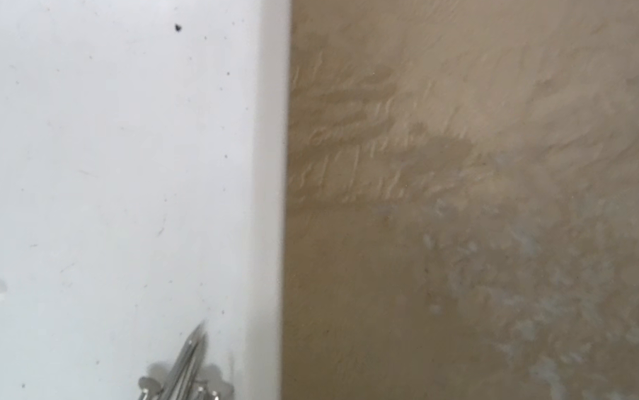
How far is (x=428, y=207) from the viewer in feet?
0.443

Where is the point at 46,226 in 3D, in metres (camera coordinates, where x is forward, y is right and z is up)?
(0.139, -0.085, -0.008)

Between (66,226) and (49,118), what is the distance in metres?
0.033

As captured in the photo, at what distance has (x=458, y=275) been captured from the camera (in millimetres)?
131

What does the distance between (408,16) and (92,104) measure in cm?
10.1

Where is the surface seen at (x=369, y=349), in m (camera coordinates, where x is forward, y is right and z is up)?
(0.132, 0.012, -0.037)

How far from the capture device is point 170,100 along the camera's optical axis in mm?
142

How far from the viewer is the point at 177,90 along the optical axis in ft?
0.468

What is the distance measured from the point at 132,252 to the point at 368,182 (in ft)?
0.237

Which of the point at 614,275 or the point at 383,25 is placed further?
the point at 383,25

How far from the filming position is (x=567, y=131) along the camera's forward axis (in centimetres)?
13.1

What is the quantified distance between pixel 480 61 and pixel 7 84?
0.147m

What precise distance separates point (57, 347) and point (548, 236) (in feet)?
0.452

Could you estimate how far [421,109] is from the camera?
14.0 centimetres

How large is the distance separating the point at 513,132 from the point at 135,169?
10.8cm

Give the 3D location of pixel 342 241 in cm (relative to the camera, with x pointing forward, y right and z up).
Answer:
(13.8, 0.6, -1.1)

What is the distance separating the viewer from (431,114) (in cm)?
13.9

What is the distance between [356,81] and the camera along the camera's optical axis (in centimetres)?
14.5

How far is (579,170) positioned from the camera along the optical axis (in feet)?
0.424
